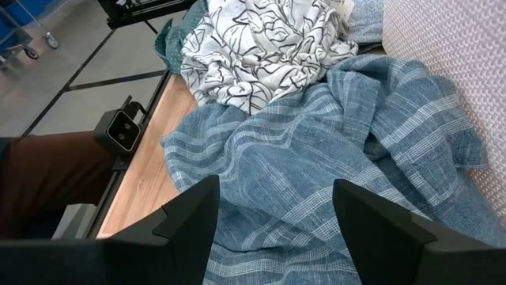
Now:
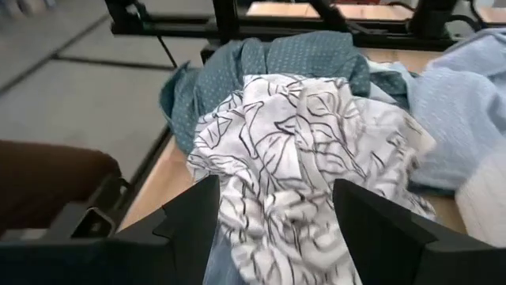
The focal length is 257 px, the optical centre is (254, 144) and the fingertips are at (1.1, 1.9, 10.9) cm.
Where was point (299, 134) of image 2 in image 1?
[251, 22]
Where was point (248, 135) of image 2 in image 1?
[216, 33]
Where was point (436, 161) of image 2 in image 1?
[363, 22]
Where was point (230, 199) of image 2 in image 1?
[211, 73]
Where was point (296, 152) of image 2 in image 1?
[251, 34]
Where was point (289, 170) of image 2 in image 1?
[247, 44]
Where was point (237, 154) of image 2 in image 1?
[213, 50]
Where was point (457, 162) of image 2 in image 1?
[377, 17]
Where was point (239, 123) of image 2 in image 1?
[210, 31]
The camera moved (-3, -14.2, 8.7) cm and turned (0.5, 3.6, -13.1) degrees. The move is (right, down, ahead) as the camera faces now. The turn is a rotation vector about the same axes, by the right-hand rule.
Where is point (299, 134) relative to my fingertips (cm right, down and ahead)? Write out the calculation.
Same point in image 1: (251, 22)
Lens distortion: small
With the camera's turn undone = (251, 22) rotated by (-0.5, -3.6, 13.1) degrees = (262, 25)
Disparity in y = 25 - 134 = -109 px
Pixels from centre = 25 - 144 = -119 px
Depth = (focal length * move down - pixels from centre * move ahead) / disparity = (257 * (-14.2) - (-119) * 8.7) / (-109) = (-3649.4 - (-1035.3)) / (-109) = -2614.1 / (-109) = 24.0 cm
Right of the camera = (x - centre x) * depth / focal length = (299 - 254) * 24.0 / 257 = 4.2 cm
Down from the camera = (y - centre y) * depth / focal length = (134 - 144) * 24.0 / 257 = -0.9 cm
From the fingertips = (right, down, depth) - fingertips = (4.2, -0.9, 24.0) - (1.1, 1.9, 10.9) = (3.1, -2.8, 13.1) cm
Between the fingers? no
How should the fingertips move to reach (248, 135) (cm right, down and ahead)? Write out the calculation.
Same point in image 1: (216, 33)
Lens distortion: small
With the camera's turn undone = (216, 33) rotated by (-0.5, -3.6, 13.1) degrees = (226, 27)
Disparity in y = 27 - 135 = -108 px
Pixels from centre = 27 - 144 = -117 px
Depth = (focal length * move down - pixels from centre * move ahead) / disparity = (257 * (-14.2) - (-117) * 8.7) / (-108) = (-3649.4 - (-1017.9)) / (-108) = -2631.5 / (-108) = 24.4 cm
Right of the camera = (x - centre x) * depth / focal length = (248 - 254) * 24.4 / 257 = -0.6 cm
Down from the camera = (y - centre y) * depth / focal length = (135 - 144) * 24.4 / 257 = -0.9 cm
From the fingertips = (right, down, depth) - fingertips = (-0.6, -0.9, 24.4) - (1.1, 1.9, 10.9) = (-1.7, -2.8, 13.5) cm
Between the fingers? no
